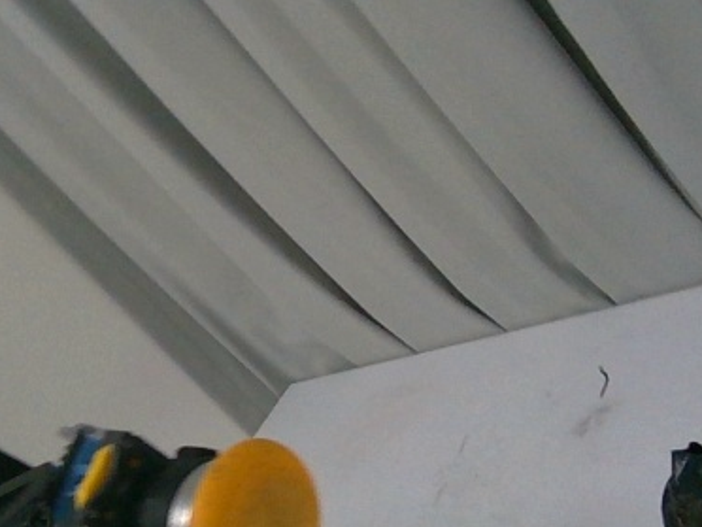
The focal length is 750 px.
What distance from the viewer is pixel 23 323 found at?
2.679 ft

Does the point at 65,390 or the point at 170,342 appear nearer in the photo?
the point at 65,390

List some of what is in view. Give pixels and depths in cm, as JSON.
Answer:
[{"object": "cap", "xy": [253, 526], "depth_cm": 15.7}]

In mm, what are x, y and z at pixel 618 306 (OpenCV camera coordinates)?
(217, 37, 641)

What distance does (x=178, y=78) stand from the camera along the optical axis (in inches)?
25.30

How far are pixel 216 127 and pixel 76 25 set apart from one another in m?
0.151

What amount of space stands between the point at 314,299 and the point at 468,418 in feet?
0.734

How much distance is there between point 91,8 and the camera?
62.6 cm

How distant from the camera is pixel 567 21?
1.494ft

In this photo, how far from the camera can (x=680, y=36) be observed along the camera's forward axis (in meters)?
0.445

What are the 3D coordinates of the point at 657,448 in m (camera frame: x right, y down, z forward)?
(0.194, 0.118, 0.489)

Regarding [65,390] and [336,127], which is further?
[65,390]

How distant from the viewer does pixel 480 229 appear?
2.081ft

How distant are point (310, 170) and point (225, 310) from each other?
0.306m

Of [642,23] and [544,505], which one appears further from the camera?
[544,505]

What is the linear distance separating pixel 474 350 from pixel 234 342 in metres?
0.343

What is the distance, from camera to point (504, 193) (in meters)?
0.597

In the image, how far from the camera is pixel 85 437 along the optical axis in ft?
0.626
